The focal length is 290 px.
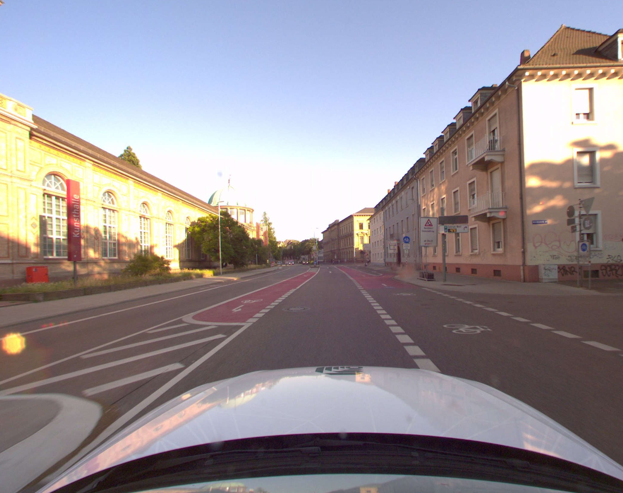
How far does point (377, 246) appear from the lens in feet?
206

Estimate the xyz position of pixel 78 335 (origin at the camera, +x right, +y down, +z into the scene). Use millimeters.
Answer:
(-5362, 2040, 7171)

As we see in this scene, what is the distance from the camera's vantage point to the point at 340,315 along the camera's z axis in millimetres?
7751

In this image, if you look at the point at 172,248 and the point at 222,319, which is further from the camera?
the point at 172,248

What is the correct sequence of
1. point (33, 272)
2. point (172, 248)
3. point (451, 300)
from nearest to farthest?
point (451, 300) < point (33, 272) < point (172, 248)

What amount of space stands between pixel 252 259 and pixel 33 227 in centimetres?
4794

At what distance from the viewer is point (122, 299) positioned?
13897 mm

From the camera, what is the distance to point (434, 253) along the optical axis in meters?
29.4

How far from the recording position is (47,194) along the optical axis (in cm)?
2072

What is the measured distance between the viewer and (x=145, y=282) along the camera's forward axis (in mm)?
20469

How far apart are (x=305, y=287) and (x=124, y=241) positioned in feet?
67.2

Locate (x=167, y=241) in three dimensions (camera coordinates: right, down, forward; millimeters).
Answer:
(-16831, -586, 36010)

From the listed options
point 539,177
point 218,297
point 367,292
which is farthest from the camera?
point 539,177

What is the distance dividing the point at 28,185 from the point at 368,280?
21.3 m

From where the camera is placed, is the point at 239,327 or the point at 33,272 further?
the point at 33,272

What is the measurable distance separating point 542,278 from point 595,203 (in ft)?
16.5

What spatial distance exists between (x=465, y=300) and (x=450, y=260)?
1663cm

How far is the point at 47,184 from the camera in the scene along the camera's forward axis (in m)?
21.2

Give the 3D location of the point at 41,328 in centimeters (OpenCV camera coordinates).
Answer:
(-727, 220, 847)

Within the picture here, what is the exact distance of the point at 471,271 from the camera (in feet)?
68.9

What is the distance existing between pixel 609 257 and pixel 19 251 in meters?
32.4

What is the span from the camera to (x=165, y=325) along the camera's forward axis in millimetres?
7642

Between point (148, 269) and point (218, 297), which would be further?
point (148, 269)
